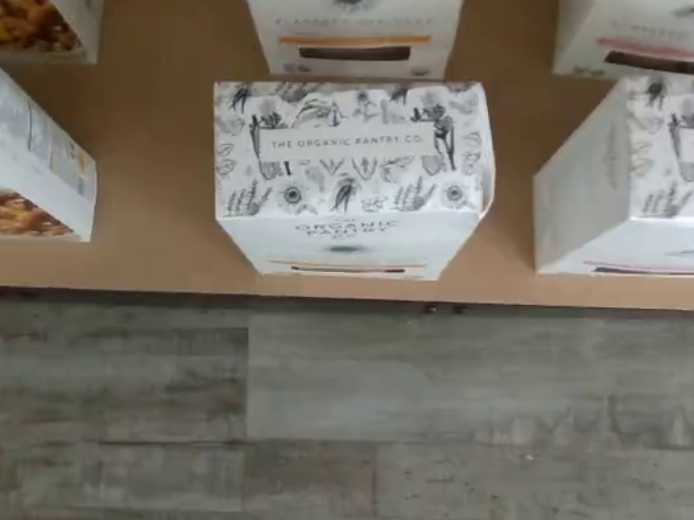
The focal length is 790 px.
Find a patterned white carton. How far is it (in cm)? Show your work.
Position in the image: (367, 181)
Endpoints: (216, 180), (493, 181)
Size in the image = sqrt((493 - 216)^2 + (181 - 180)^2) = 277 px
Physical size: about 12.3 cm
Distance from the camera = focal length * physical size / size in the image = 790 * 12.3 / 277 = 35.1 cm
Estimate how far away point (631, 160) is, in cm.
34.6
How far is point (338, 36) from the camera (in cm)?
48.6
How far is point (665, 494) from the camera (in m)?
0.564
